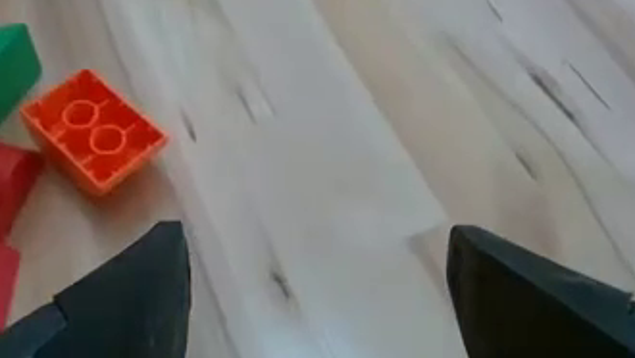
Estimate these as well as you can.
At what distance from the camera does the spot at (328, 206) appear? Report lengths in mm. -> 248 millimetres.
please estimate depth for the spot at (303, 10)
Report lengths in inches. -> 12.0 inches.
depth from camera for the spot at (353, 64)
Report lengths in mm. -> 290 millimetres.
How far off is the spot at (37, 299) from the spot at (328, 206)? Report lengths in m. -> 0.111 metres.
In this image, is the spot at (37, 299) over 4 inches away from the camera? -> Yes.
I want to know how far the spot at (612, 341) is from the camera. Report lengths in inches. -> 2.7 inches.
